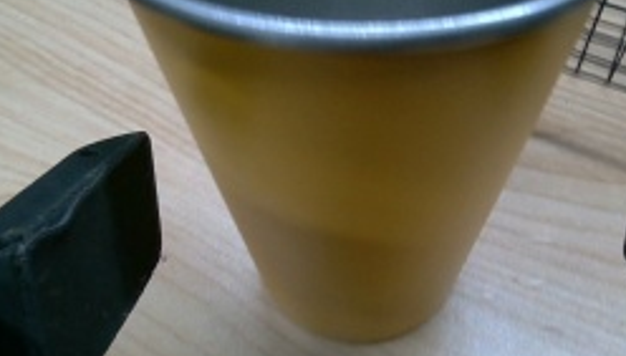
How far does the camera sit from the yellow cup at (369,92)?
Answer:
The z-distance from the camera to the yellow cup at (369,92) is 66 millimetres.
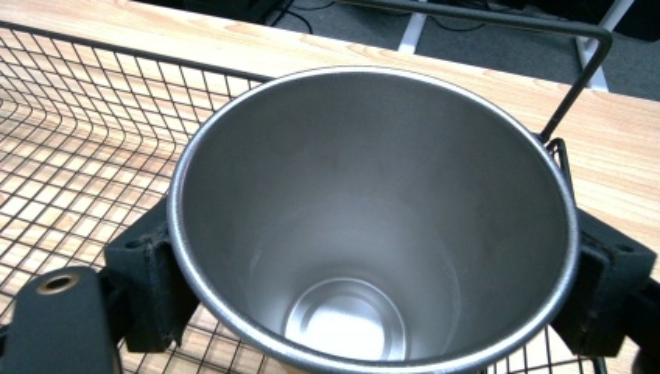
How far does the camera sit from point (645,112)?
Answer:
The z-distance from the camera to point (645,112) is 265 millimetres.
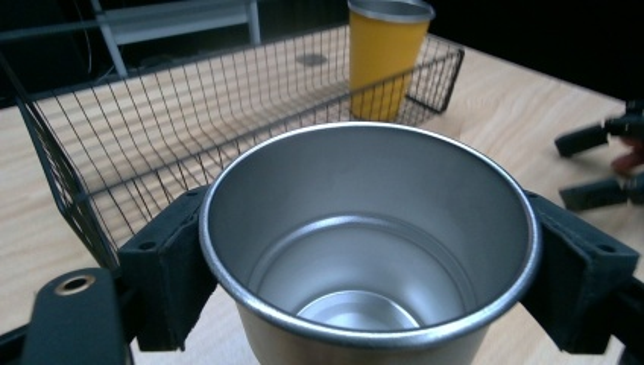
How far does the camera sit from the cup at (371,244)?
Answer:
The z-distance from the camera to the cup at (371,244) is 127 millimetres.
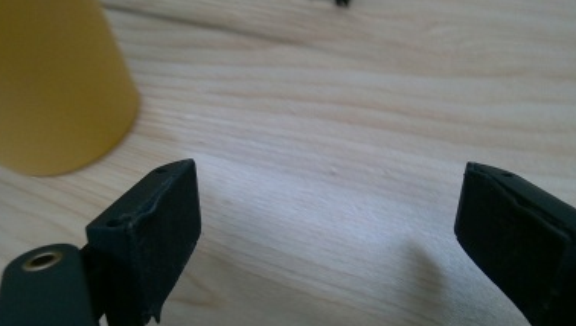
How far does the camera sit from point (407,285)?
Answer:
The z-distance from the camera to point (407,285) is 105 millimetres.
